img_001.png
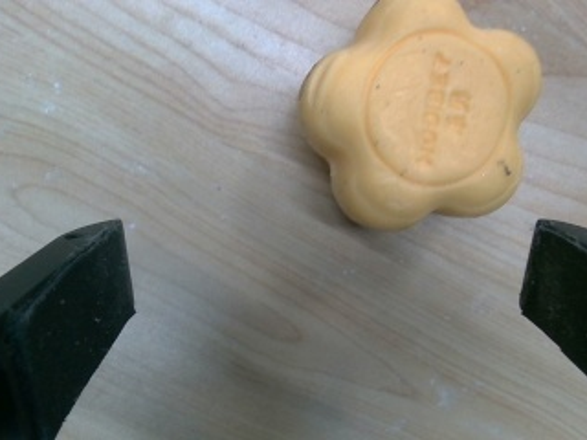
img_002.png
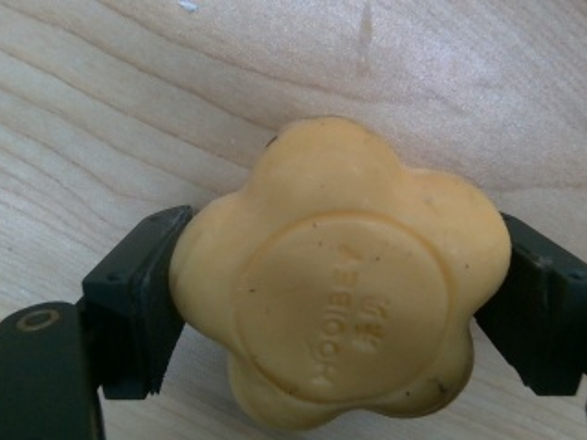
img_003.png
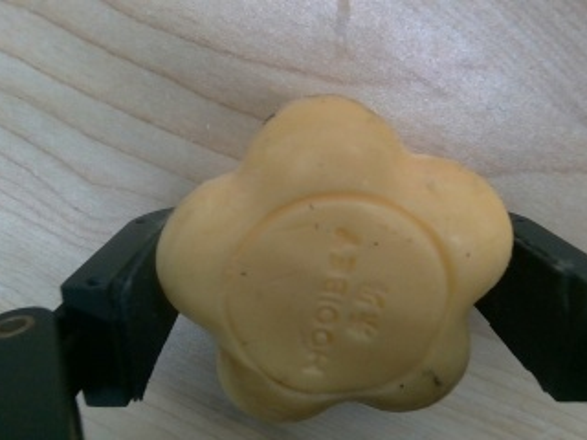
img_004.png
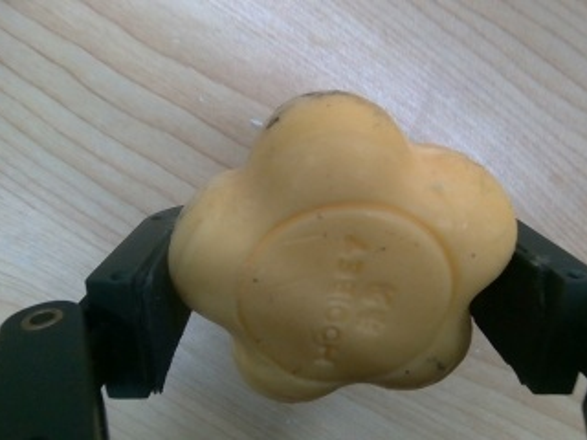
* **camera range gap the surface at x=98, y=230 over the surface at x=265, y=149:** 7 centimetres.
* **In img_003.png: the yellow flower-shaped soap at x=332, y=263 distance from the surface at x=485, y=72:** 6 centimetres.
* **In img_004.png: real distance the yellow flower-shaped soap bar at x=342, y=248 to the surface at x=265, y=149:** 2 centimetres.
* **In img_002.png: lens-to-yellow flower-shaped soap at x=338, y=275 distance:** 6 centimetres.
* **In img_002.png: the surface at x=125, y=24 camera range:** 9 centimetres.
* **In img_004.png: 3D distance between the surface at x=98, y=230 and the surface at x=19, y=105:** 5 centimetres.
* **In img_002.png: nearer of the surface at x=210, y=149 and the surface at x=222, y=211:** The surface at x=222, y=211.
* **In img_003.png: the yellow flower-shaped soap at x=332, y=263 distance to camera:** 6 centimetres.
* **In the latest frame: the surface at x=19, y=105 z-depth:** 13 centimetres.
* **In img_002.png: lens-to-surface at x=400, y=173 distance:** 6 centimetres.
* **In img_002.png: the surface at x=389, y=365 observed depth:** 7 centimetres.
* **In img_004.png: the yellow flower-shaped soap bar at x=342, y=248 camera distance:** 6 centimetres.
